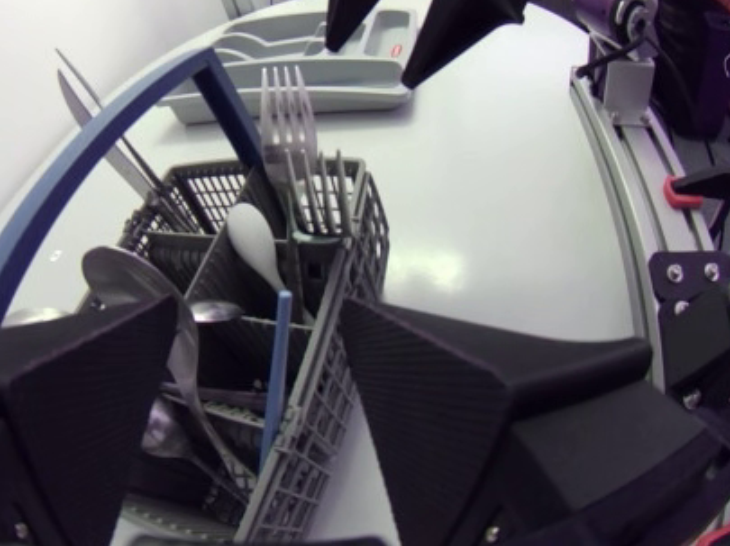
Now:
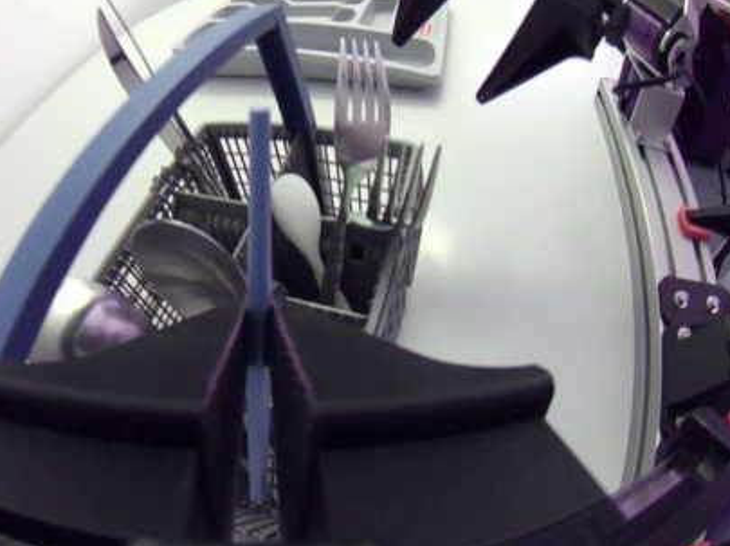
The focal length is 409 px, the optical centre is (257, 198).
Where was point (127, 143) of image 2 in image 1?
[59, 180]
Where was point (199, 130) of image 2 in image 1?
[166, 174]
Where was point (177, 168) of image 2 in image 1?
[147, 210]
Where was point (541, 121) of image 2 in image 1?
[517, 123]
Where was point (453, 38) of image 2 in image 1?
hidden
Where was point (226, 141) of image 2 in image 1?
[193, 181]
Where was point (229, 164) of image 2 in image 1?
[201, 203]
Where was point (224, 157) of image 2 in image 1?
[194, 197]
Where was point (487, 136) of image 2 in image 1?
[462, 146]
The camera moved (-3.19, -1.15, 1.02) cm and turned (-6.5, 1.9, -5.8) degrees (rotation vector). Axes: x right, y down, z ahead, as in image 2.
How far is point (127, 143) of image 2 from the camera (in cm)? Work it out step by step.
In image 1: (59, 180)
Lens distortion: too large to triangulate
Estimated depth ≈ 11.3 cm
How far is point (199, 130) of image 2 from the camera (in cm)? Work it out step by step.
In image 1: (166, 174)
Lens distortion: small
With the camera's turn undone = (166, 174) rotated by (6.5, -1.9, 5.8) degrees = (156, 117)
Parallax in x = 156 − 199 = -43 px
Pixels from centre = 156 − 257 = -101 px
Depth = (focal length × move right − pixels from centre × move ahead) ÷ parallax = (409 × (-3.19) − (-101) × 1.02) ÷ (-43) = (-1304.71 − (-103.02)) ÷ (-43) = -1201.69 ÷ (-43) = 27.9 cm
